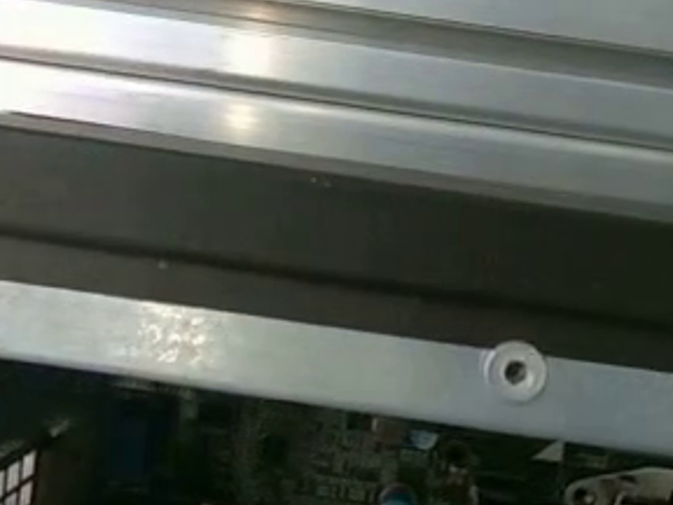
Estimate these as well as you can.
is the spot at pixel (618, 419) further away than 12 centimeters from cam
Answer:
No.
